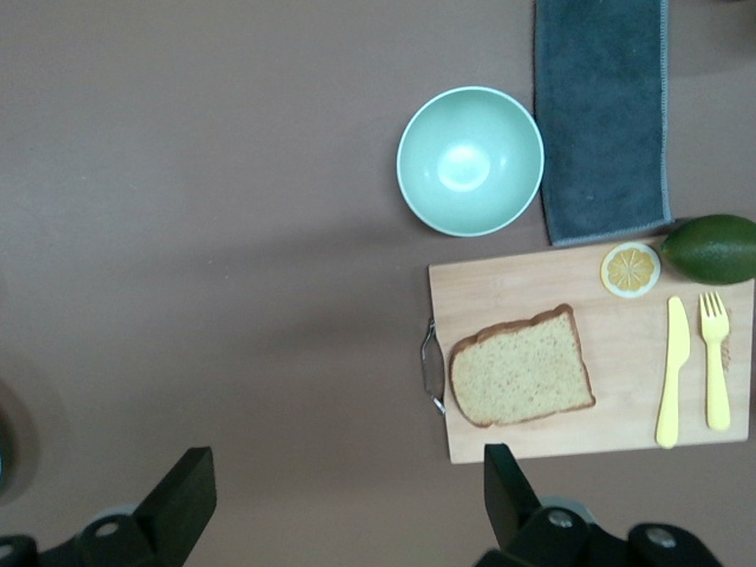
- If this photo were rotated a quarter turn clockwise, which part would the slice at x=515, y=372 end up in, top or bottom?
- bottom
- Cropping away the half of the image without the slice at x=515, y=372, which half would be kept, left or right?
- right
